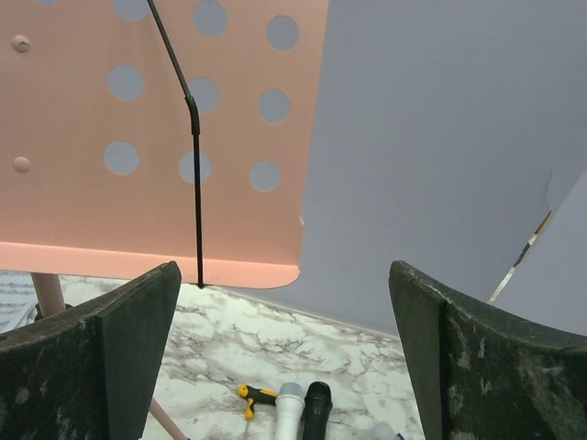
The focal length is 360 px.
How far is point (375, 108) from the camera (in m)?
0.587
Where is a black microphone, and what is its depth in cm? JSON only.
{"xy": [318, 399], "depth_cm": 60.4}
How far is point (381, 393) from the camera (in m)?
0.687
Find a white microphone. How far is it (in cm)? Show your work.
Pixel: (290, 403)
Edge pixels: (276, 410), (301, 411)
Size in the image = sqrt((301 - 276)^2 + (411 - 410)^2) = 25 px
Actual size: about 4.2 cm
Distance = focal length * actual size / size in the image = 360 * 4.2 / 25 = 60.5 cm
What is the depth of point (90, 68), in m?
0.197
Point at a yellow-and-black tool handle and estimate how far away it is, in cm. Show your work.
Pixel: (251, 394)
Edge pixels: (247, 402), (276, 393)
Size in the image = sqrt((276 - 247)^2 + (402 - 393)^2) = 30 px
Actual size: about 5.2 cm
Distance = focal length * actual size / size in the image = 360 * 5.2 / 30 = 62.4 cm
